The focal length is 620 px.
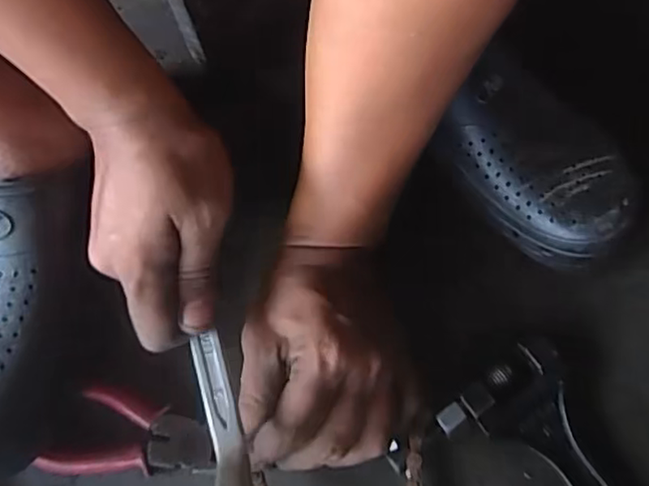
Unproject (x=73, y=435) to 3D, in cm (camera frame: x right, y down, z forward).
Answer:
(-13.4, 10.2, 36.6)

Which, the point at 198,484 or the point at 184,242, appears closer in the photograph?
the point at 184,242

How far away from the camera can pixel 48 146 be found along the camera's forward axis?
352mm

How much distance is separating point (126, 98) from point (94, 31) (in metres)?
0.033

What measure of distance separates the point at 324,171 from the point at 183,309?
0.098 metres

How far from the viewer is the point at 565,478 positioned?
34.5 centimetres

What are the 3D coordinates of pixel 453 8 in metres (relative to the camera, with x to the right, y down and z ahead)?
(0.056, -0.101, 0.255)

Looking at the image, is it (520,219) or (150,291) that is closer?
(150,291)

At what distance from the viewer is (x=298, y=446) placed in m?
0.326

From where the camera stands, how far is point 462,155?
1.247 ft

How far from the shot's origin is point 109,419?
1.242 ft

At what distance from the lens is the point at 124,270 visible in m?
0.310

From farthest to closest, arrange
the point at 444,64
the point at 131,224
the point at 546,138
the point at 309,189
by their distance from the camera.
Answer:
1. the point at 546,138
2. the point at 309,189
3. the point at 131,224
4. the point at 444,64

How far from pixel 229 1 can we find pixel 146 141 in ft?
0.505

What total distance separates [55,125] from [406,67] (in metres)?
0.199

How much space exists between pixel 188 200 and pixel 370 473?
18.5 cm

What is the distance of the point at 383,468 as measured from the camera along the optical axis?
36.4 cm

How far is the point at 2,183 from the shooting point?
0.342 meters

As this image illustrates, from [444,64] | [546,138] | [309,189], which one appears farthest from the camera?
[546,138]

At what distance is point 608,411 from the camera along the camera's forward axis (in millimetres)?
359

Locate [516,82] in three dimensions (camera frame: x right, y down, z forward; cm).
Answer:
(11.9, -10.0, 37.0)

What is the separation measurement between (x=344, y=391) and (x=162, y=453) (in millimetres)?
111
